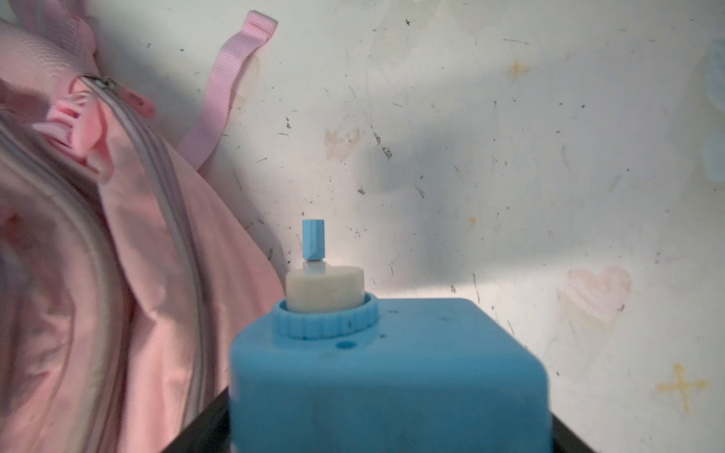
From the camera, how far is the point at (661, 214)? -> 0.16 metres
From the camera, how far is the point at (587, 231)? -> 0.17 metres
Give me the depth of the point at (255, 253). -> 0.18 metres
